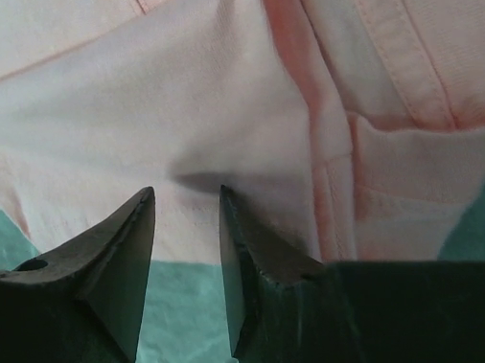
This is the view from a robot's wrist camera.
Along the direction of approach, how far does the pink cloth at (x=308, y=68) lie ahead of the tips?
0.9 cm
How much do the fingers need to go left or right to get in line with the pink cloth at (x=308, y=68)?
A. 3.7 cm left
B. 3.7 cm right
B
